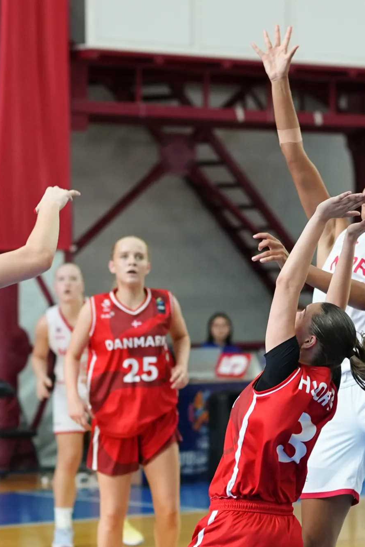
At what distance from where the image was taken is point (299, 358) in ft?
30.2

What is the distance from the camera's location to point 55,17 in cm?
2840

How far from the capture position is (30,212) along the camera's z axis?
27.8 metres

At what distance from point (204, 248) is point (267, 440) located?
2708 centimetres

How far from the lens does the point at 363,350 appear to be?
35.0 feet

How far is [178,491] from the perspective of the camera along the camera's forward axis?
624 inches

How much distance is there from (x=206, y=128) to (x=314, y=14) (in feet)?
10.0

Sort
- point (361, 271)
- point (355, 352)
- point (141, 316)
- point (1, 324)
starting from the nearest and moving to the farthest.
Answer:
point (355, 352) → point (361, 271) → point (141, 316) → point (1, 324)

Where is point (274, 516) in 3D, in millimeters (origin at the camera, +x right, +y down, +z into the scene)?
(267, 706, 9212)

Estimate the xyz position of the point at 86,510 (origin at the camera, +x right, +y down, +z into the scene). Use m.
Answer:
(-0.73, 1.80, 24.20)

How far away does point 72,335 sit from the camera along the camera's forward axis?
17.4 meters

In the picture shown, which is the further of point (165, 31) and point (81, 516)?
point (165, 31)

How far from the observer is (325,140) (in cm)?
3773

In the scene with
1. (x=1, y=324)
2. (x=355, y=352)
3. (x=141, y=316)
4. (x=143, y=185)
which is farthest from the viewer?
(x=143, y=185)

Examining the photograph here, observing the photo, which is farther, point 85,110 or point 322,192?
point 85,110

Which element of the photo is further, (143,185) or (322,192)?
(143,185)

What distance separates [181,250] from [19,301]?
24.6 feet

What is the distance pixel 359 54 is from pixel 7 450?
19.9 feet

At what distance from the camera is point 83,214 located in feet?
112

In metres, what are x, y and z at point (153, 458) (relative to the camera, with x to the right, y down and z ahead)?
(-0.14, 0.90, 15.49)

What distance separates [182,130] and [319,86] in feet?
5.24

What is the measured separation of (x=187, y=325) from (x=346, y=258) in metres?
26.5

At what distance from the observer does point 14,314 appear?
28.4m
